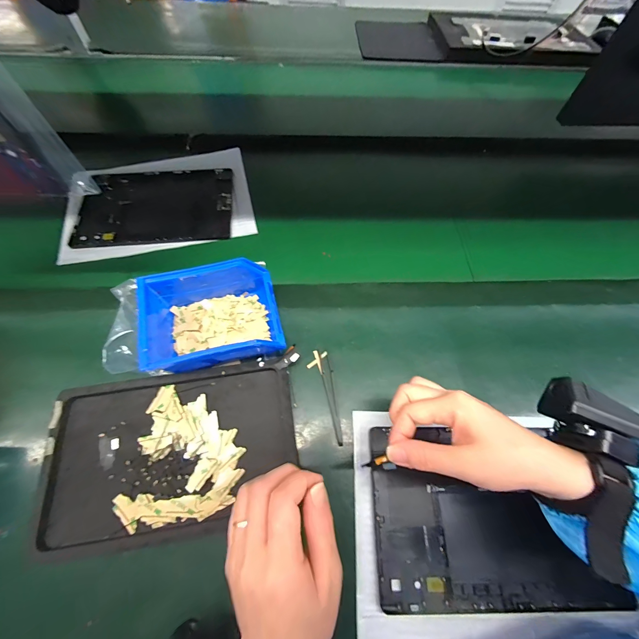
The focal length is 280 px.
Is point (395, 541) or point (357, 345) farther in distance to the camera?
point (357, 345)

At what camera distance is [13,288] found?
401mm

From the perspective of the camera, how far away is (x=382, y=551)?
0.272 meters

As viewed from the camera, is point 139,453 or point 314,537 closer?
point 314,537

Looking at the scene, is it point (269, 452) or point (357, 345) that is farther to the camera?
point (357, 345)

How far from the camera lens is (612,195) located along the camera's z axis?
60.7 cm

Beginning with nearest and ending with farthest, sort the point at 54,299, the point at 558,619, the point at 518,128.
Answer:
1. the point at 558,619
2. the point at 54,299
3. the point at 518,128

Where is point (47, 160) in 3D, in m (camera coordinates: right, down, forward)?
(-0.215, -0.126, 0.223)

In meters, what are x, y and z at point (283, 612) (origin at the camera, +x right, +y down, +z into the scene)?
(-0.021, 0.167, 0.161)

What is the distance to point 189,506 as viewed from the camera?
275 millimetres

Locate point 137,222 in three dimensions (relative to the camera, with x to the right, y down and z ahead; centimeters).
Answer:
(-29.3, -15.6, 45.3)

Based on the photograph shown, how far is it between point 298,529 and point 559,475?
0.175 m

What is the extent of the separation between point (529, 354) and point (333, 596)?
13.85 inches

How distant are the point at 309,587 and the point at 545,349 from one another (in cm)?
38.4

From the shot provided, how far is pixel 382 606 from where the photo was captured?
25.3cm

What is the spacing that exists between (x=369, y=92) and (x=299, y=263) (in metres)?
0.663

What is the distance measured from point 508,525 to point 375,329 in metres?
0.243

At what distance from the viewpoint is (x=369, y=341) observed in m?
0.363

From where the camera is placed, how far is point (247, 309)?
361 mm

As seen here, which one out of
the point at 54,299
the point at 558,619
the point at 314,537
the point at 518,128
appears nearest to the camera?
the point at 314,537

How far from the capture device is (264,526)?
0.178 meters

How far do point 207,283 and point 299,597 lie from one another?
0.305 meters

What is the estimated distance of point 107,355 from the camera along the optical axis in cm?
30.5
